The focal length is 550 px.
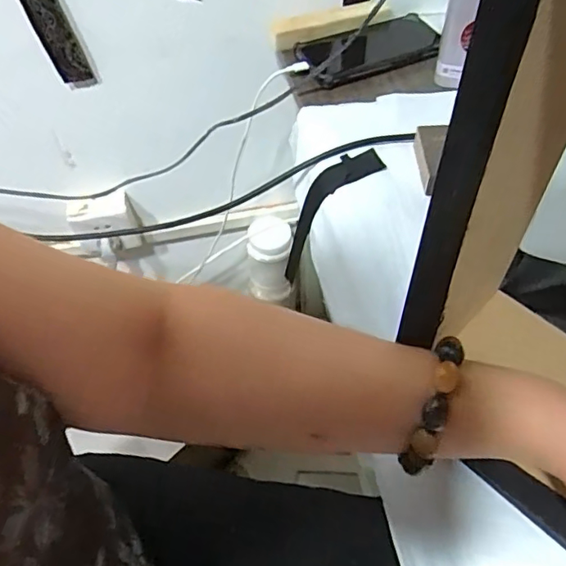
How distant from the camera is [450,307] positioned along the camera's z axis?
12.43 inches

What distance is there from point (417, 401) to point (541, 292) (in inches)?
8.38

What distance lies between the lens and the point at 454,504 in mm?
352

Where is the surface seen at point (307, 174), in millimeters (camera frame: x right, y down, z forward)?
(24, -108, 532)

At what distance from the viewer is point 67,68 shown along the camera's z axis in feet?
2.08

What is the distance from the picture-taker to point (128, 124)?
0.72m

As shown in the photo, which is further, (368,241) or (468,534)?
(368,241)

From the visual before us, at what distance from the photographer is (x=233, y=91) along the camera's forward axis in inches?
25.56

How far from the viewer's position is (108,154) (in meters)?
0.77

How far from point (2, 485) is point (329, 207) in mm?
359

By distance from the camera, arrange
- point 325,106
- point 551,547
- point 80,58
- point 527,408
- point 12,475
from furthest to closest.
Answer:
1. point 80,58
2. point 325,106
3. point 551,547
4. point 527,408
5. point 12,475

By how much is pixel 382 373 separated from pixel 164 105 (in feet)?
1.72

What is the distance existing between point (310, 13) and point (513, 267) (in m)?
0.38

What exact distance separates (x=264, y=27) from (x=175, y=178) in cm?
29.2

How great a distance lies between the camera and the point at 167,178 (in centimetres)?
83.0

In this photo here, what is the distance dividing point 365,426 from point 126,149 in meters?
0.60

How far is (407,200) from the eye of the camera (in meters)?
0.49

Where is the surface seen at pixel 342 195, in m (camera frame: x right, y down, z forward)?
(0.056, -0.082, 0.500)

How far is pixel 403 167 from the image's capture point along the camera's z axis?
0.51 meters

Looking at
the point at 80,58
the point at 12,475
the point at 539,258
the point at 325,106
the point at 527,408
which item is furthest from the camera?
the point at 80,58

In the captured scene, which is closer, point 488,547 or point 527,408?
point 527,408

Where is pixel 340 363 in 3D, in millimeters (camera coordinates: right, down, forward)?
(30, 42, 292)

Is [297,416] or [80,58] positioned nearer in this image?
[297,416]
